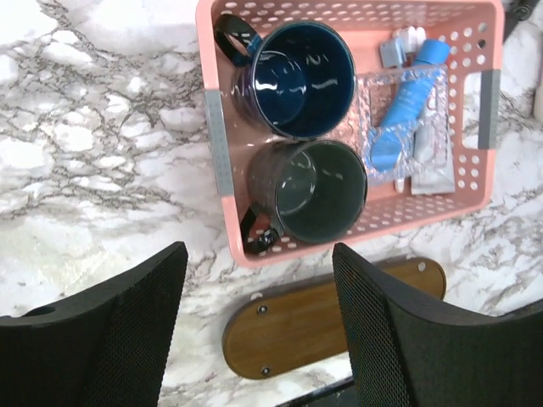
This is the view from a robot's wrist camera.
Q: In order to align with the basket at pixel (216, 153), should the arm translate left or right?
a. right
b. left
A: b.
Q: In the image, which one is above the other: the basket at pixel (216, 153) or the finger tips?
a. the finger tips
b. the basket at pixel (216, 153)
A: b.
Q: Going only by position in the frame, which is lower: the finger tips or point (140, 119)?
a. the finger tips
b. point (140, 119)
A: a.
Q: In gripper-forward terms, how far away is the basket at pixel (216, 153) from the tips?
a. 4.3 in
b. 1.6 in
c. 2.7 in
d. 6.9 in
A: a.
